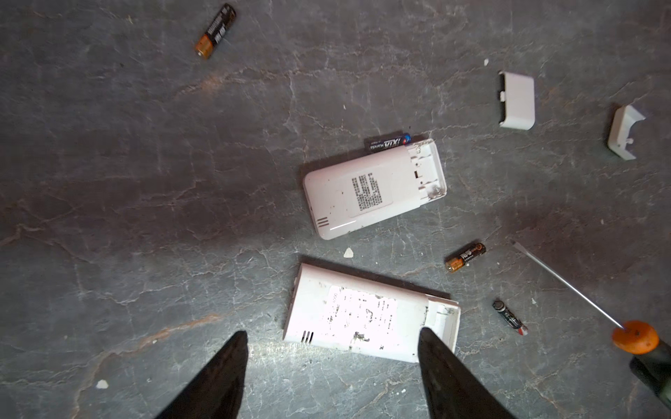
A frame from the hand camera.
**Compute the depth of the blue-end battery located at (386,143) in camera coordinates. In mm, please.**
210 mm

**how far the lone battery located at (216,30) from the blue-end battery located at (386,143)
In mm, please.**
157 mm

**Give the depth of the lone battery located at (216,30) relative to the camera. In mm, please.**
178 mm

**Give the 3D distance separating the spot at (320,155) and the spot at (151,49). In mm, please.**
145 mm

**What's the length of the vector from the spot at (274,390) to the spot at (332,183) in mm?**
161 mm

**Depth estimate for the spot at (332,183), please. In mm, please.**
188 mm

